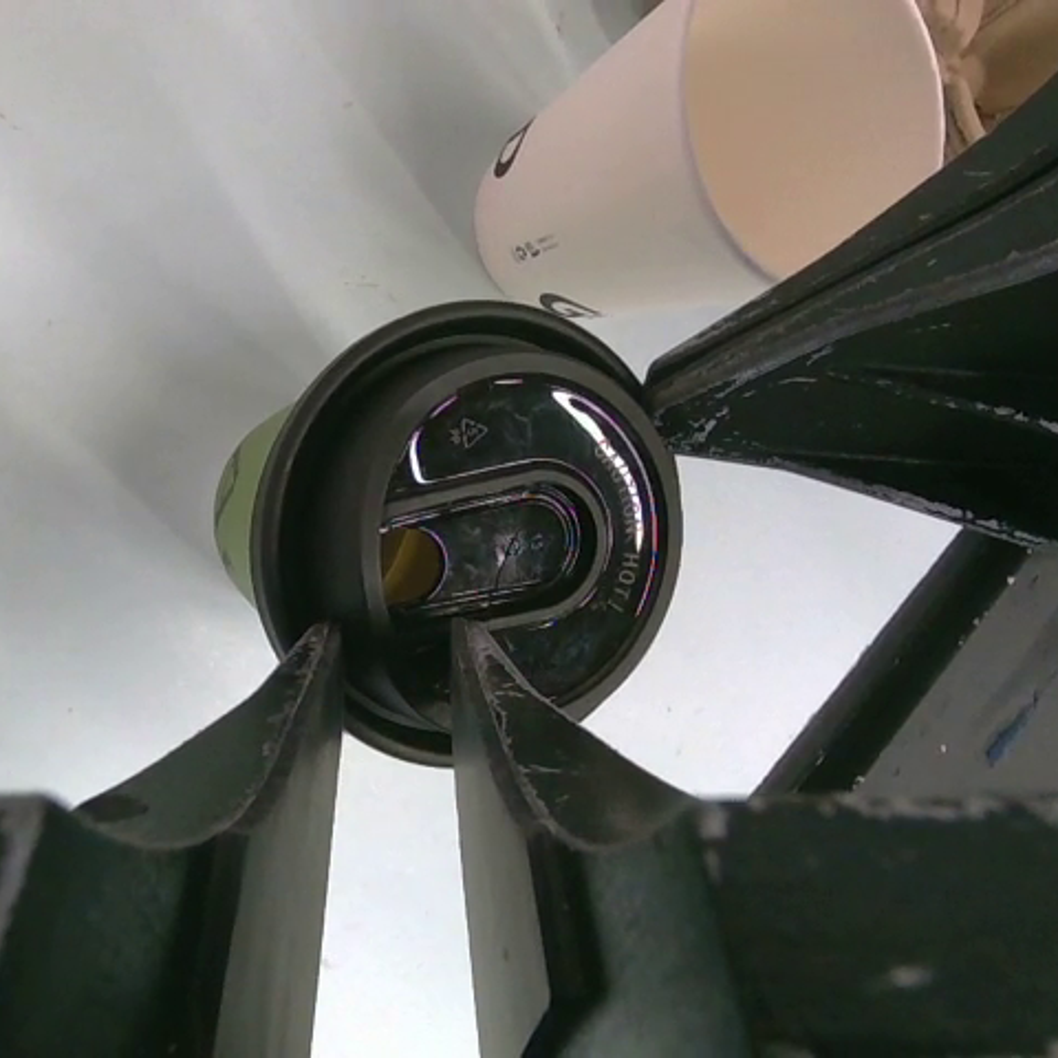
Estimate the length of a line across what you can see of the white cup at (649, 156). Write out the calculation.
True size ≈ 12.4 cm
Opposite edges: (486, 175), (941, 124)
Size in the image = √((941 - 486)² + (175 - 124)²) = 458 px
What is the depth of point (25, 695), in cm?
23.3
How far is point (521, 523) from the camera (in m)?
0.16
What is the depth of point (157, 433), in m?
0.24
